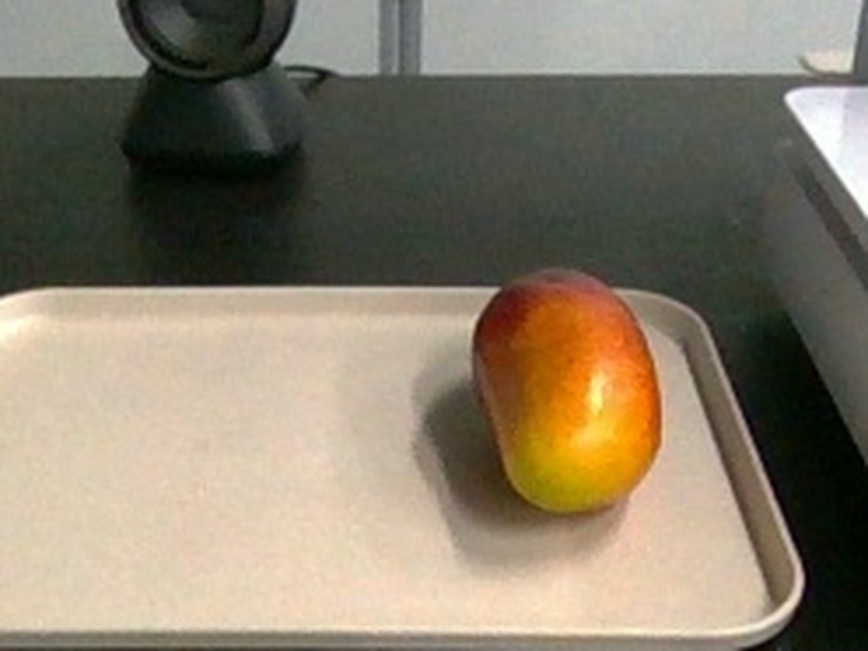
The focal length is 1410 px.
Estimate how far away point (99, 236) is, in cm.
67.7
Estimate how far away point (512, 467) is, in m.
0.453
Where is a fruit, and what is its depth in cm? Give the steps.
Position in the image: (558, 348)
Opposite edges: (486, 417), (652, 362)
Size in pixels = sqrt((652 - 486)^2 + (417 - 362)^2) = 175 px
Actual size: about 5.7 cm
Depth = focal length * actual size / size in pixels = 1410 * 5.7 / 175 = 45.9 cm
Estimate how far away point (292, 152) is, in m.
0.766
